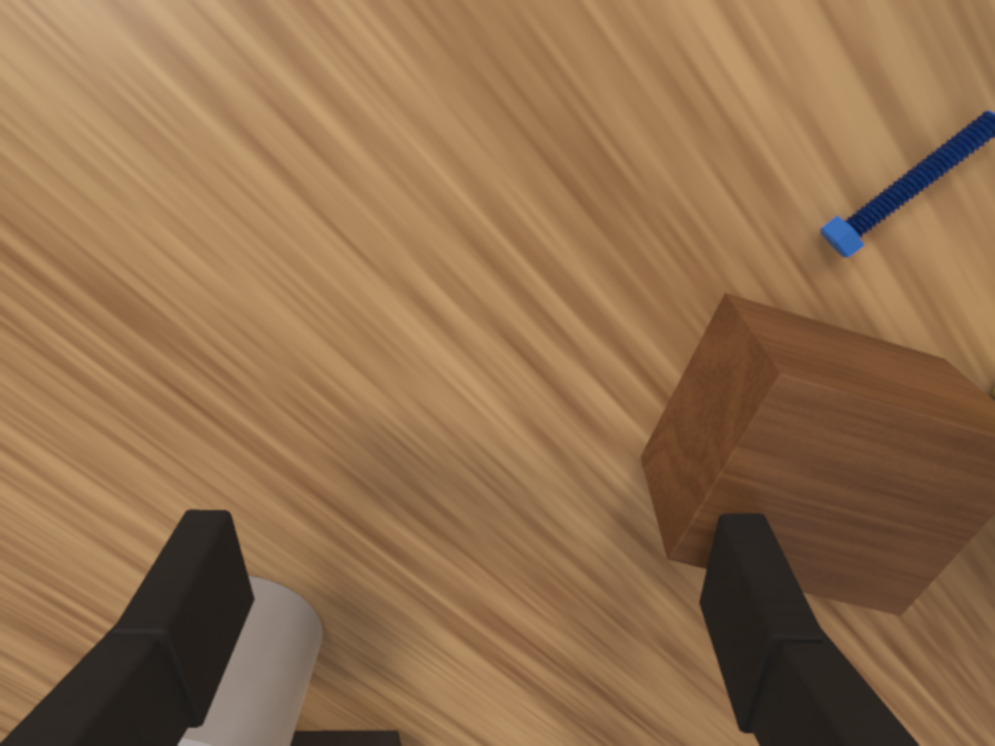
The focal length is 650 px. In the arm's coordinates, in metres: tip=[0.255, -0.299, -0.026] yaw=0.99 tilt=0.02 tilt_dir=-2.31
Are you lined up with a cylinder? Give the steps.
Cylinder: pixel (264, 673)
Going straight down, the gripper lands at: (483, 450)
Gap right in the picture ≈ -0.056 m
Gap up in the picture ≈ -0.051 m
Picture right, in the arm's axes = (cos(yaw), sin(yaw)) = (cos(0.99), sin(0.99)) = (0.549, 0.836)
Picture up, in the arm's axes = (-sin(yaw), cos(yaw)) = (-0.836, 0.549)
Move = gap right × picture right + gap up × picture up = -0.056 × (0.549, 0.836) + (-0.051) × (-0.836, 0.549) = (0.012, -0.075) m
Target = tip + move = (0.255, -0.299) + (0.012, -0.075) = (0.267, -0.374) m
Length of the move = √(0.012² + (-0.075)²) = 0.076 m
Lined up (within 0.02 m)? 0.076 ≥ 0.02, so no
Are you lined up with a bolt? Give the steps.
Bolt: pixel (908, 185)
Going straight down, the gripper lands at: (483, 450)
Gap right in the picture ≈ 0.081 m
Gap up in the picture ≈ 0.068 m
Picture right, in the arm's axes = (cos(yaw), sin(yaw)) = (cos(0.99), sin(0.99)) = (0.549, 0.836)
Picture up, in the arm's axes = (-sin(yaw), cos(yaw)) = (-0.836, 0.549)
Move = gap right × picture right + gap up × picture up = 0.081 × (0.549, 0.836) + 0.068 × (-0.836, 0.549) = (-0.012, 0.105) m
Target = tip + move = (0.255, -0.299) + (-0.012, 0.105) = (0.243, -0.194) m
Length of the move = √((-0.012)² + 0.105²) = 0.106 m
Lined up (within 0.02 m)? 0.106 ≥ 0.02, so no
